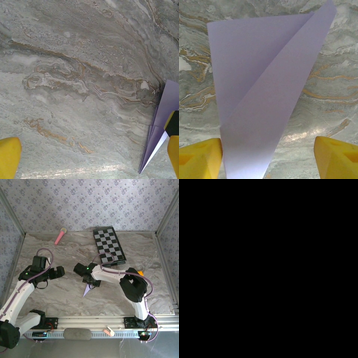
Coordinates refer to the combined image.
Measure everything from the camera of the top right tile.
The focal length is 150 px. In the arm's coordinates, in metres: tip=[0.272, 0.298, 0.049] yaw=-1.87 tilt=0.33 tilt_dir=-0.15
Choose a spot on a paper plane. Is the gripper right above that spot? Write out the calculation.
Paper plane: at (258, 93)
Spot straight below the gripper: (269, 134)
Error right in the picture ≈ -0.007 m
Error up in the picture ≈ 0.031 m
Picture right, in the arm's axes = (cos(yaw), sin(yaw)) = (cos(-1.87), sin(-1.87)) = (-0.295, -0.956)
Picture up, in the arm's axes = (-sin(yaw), cos(yaw)) = (0.956, -0.295)
Move = error right × picture right + error up × picture up = -0.007 × (-0.295, -0.956) + 0.031 × (0.956, -0.295) = (0.032, -0.002) m
New position = tip + move = (0.272, 0.298) + (0.032, -0.002) = (0.304, 0.296) m
Distance to move = √(0.032² + (-0.002)²) = 0.032 m
Lined up (within 0.02 m)? 0.032 ≥ 0.02, so no
